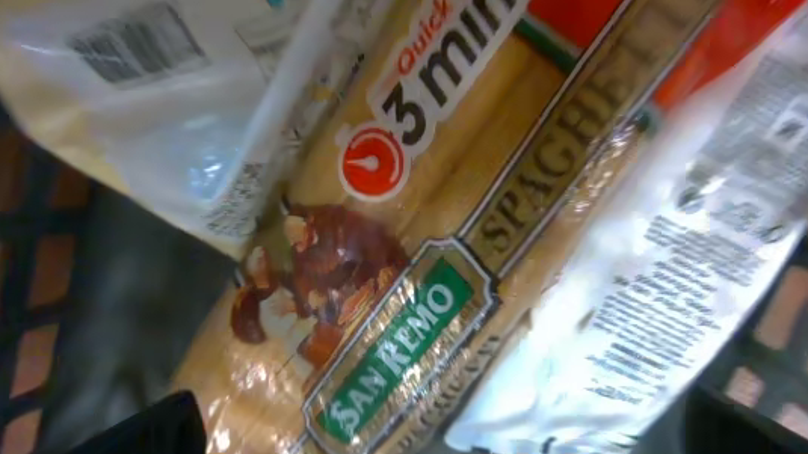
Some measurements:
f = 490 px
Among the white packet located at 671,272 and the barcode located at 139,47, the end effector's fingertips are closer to the white packet.
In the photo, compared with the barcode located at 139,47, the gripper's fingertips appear lower.
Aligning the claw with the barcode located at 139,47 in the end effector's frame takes 7.4 cm left and 6.3 cm up.
